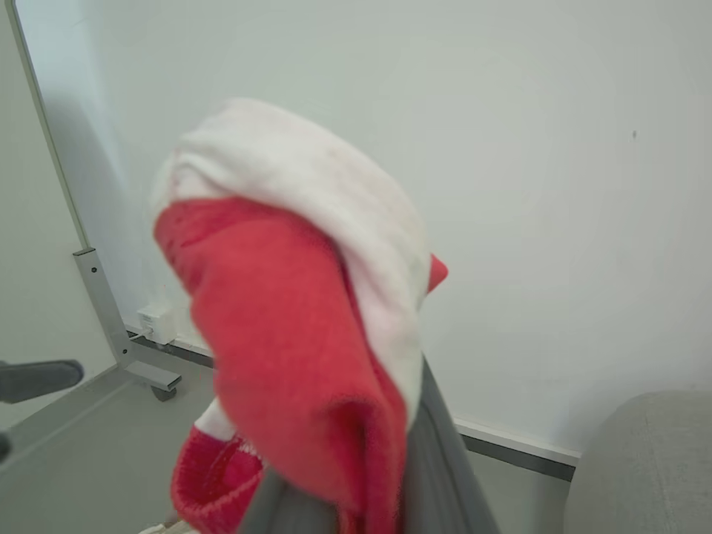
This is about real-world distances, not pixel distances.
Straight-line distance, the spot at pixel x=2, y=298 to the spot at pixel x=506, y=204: 92.8 centimeters.
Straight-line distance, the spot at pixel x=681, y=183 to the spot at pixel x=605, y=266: 13.0 centimeters.
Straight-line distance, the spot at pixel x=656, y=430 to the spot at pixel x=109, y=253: 124.5 centimeters.
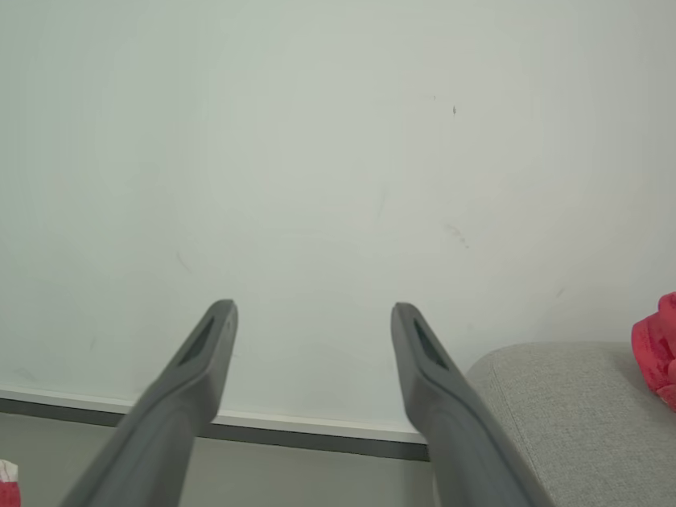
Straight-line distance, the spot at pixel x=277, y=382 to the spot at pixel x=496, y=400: 40.2 centimeters.
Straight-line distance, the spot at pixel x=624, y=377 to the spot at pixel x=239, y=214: 51.1 centimeters.
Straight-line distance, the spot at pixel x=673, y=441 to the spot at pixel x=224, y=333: 37.4 centimeters.
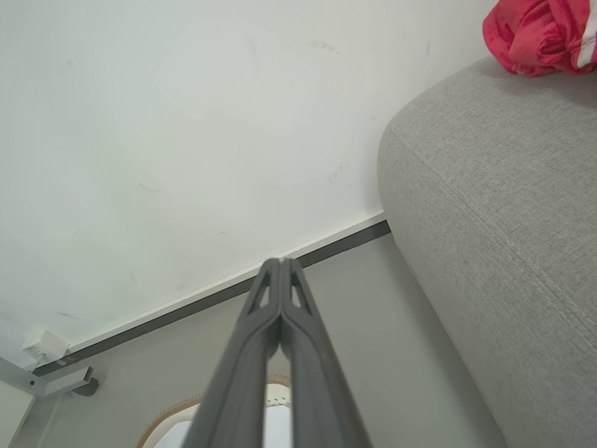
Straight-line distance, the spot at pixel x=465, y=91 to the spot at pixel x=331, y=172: 31.1 centimeters.
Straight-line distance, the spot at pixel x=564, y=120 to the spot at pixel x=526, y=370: 19.6 centimeters.
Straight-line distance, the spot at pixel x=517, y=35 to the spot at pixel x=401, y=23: 27.0 centimeters.
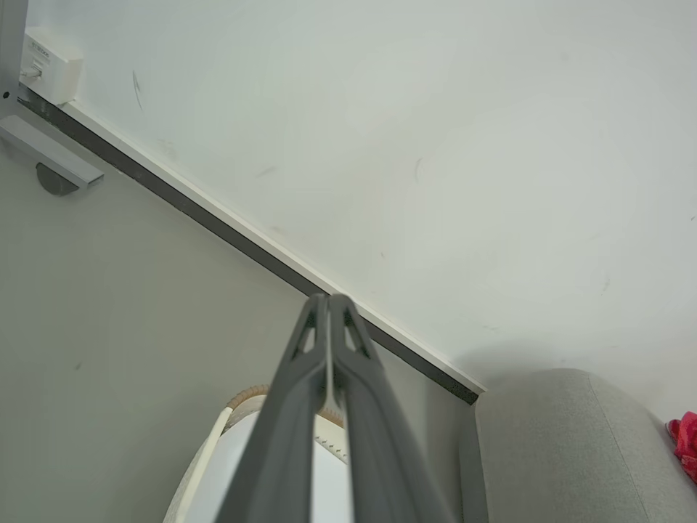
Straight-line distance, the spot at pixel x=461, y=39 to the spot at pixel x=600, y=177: 31.0 centimeters.
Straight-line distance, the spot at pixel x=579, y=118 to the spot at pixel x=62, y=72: 82.6 centimeters.
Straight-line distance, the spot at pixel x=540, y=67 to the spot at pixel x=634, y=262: 39.4 centimeters.
